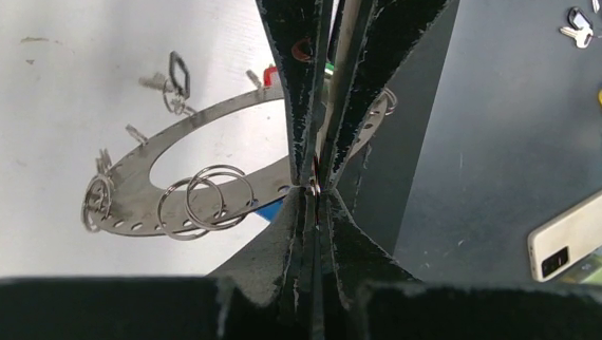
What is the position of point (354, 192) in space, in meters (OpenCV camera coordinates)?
(0.056, 0.023, 0.477)

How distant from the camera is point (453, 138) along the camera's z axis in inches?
20.02

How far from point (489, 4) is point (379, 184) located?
0.230m

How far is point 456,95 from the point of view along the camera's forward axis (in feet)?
1.623

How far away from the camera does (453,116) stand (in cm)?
50.0

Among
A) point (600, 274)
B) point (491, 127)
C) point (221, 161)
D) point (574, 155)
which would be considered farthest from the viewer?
point (600, 274)

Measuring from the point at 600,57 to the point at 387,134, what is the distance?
330 millimetres

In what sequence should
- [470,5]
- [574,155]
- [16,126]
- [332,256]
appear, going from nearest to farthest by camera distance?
[332,256] < [16,126] < [470,5] < [574,155]

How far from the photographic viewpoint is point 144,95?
0.378 metres

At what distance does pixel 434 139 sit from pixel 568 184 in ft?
0.797

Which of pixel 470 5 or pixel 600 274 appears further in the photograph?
pixel 600 274

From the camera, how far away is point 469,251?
562 mm

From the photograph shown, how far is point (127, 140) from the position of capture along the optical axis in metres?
0.383

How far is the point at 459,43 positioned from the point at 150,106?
32.2 cm

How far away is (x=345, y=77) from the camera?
10.4 centimetres

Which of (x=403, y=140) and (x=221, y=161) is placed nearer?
(x=221, y=161)

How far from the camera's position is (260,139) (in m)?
0.424

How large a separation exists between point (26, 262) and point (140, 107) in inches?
6.04

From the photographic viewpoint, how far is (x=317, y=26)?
9.2 cm

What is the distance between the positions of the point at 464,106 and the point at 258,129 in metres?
0.239

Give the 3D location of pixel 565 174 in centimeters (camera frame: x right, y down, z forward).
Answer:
(35.3, 0.6, 59.4)

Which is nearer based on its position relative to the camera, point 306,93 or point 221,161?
point 306,93

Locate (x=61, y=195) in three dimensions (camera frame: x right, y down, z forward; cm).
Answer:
(-19.1, 2.0, 37.6)
